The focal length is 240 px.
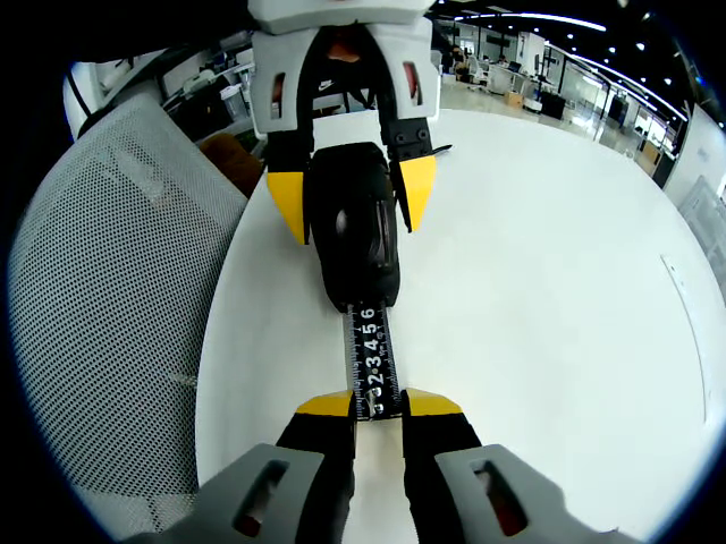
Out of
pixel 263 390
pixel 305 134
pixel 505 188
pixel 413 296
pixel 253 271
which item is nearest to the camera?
pixel 305 134

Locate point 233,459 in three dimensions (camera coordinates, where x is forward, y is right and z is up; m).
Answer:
(0.101, -0.088, -0.114)

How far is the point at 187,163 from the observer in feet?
0.58

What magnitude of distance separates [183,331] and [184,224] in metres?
0.10

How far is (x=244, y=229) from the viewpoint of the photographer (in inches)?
8.56

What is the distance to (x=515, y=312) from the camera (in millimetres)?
147

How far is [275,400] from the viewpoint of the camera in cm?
12.6

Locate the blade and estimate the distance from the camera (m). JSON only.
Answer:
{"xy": [371, 346], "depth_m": 0.127}

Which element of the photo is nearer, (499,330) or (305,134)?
(305,134)

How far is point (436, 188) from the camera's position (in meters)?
0.23

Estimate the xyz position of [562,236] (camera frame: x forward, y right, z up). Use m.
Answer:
(0.184, 0.192, 0.044)

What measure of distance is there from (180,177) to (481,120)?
0.50 metres

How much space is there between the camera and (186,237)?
17.7 cm

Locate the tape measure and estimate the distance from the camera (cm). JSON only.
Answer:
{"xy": [357, 227], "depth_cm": 11.4}

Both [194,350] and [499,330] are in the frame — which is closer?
[499,330]

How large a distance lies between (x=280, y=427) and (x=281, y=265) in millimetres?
122

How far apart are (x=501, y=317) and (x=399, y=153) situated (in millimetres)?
123

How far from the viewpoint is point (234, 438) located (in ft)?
0.36

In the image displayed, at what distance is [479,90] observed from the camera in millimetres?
3148
